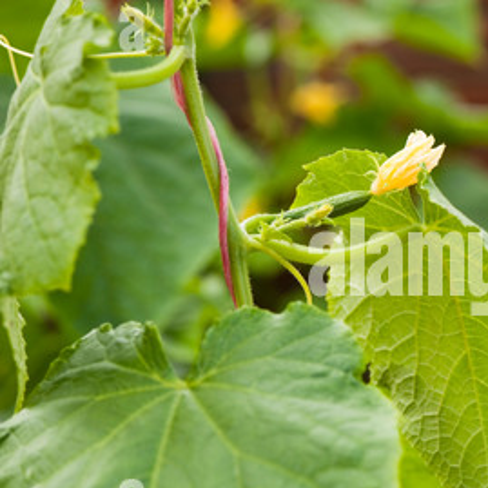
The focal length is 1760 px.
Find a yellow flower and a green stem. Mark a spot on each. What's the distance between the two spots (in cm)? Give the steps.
Yellow flower: at (409, 164), depth ≈ 64.7 cm
Green stem: at (213, 176), depth ≈ 65.6 cm
Difference across the image ≈ 7.3 cm
Depth difference = 65.6 − 64.7 = 0.9 cm
Distance = √(difference across the image² + depth difference²) = √(7.3² + 0.9²) = 7.4 cm
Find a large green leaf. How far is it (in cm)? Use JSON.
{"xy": [470, 354], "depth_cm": 68.9}
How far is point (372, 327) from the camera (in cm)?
69.3
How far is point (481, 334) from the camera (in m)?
0.686
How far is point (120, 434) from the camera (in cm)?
60.9
